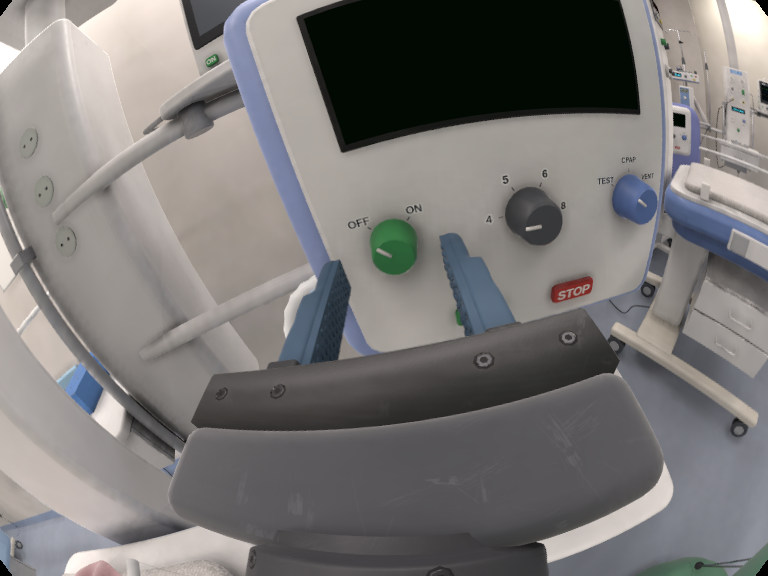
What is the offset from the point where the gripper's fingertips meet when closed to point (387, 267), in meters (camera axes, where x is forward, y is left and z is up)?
(0.009, 0.003, -0.002)

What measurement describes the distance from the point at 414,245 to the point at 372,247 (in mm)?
24

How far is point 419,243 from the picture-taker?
177 mm

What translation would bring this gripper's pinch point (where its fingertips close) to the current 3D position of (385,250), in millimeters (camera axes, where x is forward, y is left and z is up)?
(3, 4, 7)

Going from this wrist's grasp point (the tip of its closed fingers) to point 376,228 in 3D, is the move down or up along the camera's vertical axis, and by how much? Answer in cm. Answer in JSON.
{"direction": "up", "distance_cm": 2.2}

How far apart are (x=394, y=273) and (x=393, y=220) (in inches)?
1.25

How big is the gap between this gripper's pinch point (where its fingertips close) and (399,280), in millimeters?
43

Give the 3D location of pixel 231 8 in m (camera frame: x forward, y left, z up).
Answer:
(0.224, 0.223, 0.409)

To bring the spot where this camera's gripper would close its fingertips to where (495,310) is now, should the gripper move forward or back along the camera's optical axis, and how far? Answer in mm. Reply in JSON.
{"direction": "back", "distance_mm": 66}

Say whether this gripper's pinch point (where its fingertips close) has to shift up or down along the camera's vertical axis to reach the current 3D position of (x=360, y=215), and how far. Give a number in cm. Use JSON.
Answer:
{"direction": "up", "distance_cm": 3.0}

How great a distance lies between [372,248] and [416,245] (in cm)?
2.6

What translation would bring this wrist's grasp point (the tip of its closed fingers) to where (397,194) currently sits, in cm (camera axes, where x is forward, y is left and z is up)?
(0.7, -0.3, 4.1)

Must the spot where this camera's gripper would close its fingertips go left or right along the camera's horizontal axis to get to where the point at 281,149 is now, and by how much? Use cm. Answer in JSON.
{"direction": "left", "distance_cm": 6.6}

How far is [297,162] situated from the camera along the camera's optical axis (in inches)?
5.81

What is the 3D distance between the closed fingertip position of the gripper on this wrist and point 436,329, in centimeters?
8.9

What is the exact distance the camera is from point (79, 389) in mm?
355

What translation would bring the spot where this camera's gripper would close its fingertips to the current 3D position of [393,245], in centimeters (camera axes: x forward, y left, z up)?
(0.1, 0.0, 1.0)

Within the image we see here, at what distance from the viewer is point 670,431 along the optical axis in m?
0.65

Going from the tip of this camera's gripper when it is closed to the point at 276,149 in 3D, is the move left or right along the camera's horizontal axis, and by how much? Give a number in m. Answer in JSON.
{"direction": "left", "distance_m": 0.069}

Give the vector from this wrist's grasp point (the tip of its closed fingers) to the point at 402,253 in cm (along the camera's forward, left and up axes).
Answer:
(0.4, -0.5, 0.5)
